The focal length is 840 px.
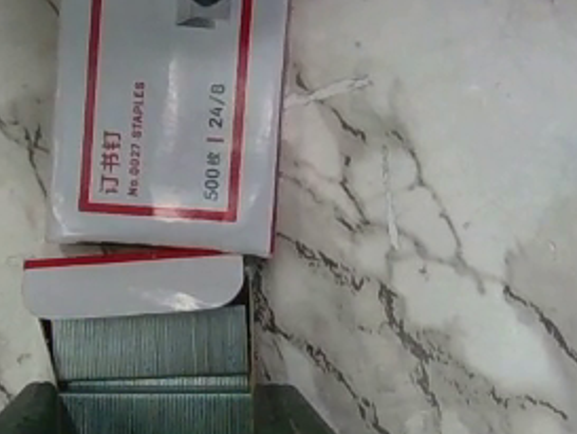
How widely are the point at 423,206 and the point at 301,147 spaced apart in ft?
0.079

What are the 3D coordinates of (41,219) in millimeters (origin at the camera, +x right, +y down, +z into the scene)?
(-45, 0, 149)

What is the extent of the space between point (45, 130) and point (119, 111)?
0.018 m

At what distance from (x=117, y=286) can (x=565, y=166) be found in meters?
0.081

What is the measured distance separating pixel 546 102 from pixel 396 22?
3.0cm

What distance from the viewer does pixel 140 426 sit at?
138mm

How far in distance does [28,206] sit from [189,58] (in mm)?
40

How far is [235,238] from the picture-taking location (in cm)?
14.0

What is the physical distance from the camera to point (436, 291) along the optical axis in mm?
152

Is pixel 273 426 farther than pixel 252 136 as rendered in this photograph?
No

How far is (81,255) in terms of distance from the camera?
5.84 inches

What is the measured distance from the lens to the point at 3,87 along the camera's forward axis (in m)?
0.150

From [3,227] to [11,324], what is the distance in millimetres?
18

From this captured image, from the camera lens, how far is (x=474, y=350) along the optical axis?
0.499 feet

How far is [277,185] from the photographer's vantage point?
0.151m

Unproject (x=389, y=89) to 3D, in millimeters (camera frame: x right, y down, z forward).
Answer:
(18, -22, 153)

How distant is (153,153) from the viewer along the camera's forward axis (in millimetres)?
141

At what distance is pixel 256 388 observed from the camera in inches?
5.45

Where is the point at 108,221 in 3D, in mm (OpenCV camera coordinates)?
(-31, 1, 141)

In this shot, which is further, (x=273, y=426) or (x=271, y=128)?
(x=271, y=128)
